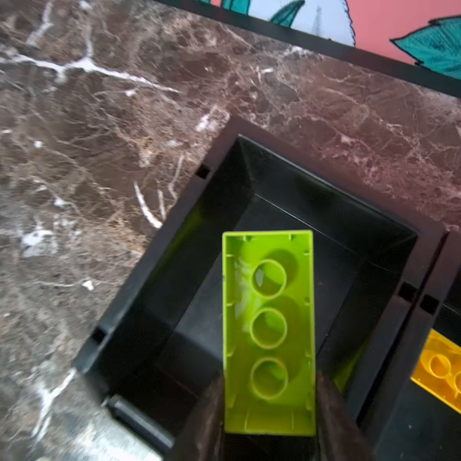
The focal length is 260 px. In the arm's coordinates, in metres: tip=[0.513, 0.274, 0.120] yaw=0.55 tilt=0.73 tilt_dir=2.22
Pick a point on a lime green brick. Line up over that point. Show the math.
Lime green brick: at (268, 331)
Spot straight below the gripper: (264, 386)
Error right in the image: about 0.003 m
Error up in the image: about 0.018 m
Image right, in the arm's axes = (cos(yaw), sin(yaw)) = (cos(0.55), sin(0.55)) = (0.853, 0.523)
Image up, in the arm's axes = (-sin(yaw), cos(yaw)) = (-0.523, 0.853)
Move = error right * image right + error up * image up = 0.003 * (0.853, 0.523) + 0.018 * (-0.523, 0.853) = (-0.007, 0.017) m
Goal = tip + move = (0.513, 0.274) + (-0.007, 0.017) = (0.506, 0.291) m
Distance to move = sqrt((-0.007)^2 + 0.017^2) = 0.018 m
Lined up before moving (within 0.02 m)? 0.018 < 0.02, so yes
